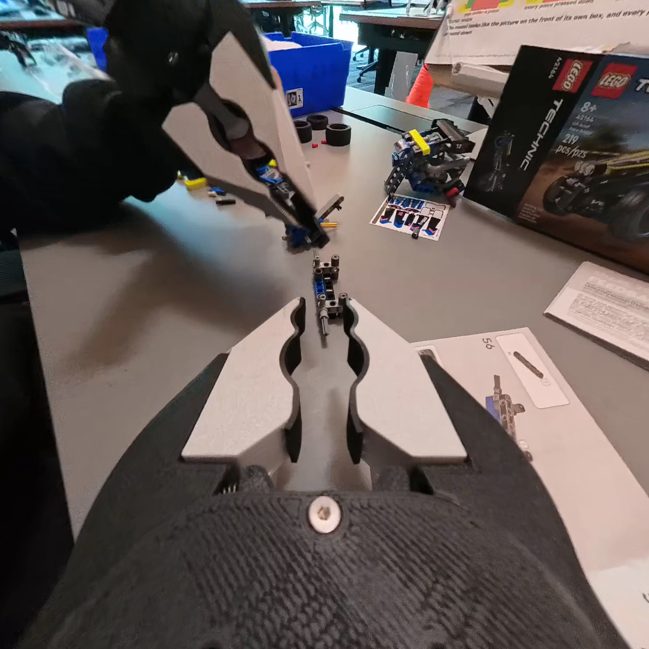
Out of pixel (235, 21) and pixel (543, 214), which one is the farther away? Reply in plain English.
Given pixel (235, 21) and pixel (543, 214), the farther one from the lens is pixel (543, 214).
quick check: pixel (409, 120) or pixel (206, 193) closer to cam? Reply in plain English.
In this photo, of pixel (409, 120) and pixel (206, 193), the one closer to the camera is pixel (206, 193).
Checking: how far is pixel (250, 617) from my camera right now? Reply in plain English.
The z-distance from the camera to pixel (250, 617) is 39mm.
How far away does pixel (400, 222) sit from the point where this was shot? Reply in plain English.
In this image, the depth of pixel (400, 222) is roughly 320mm.
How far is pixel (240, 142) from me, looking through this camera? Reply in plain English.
The depth of pixel (240, 142) is 207mm.
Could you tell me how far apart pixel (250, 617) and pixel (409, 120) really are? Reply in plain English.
Pixel (409, 120) lies at a distance from pixel (250, 617) of about 716mm.
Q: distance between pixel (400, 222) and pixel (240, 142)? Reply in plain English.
Going straight from pixel (400, 222) to pixel (240, 142) covers 191mm.
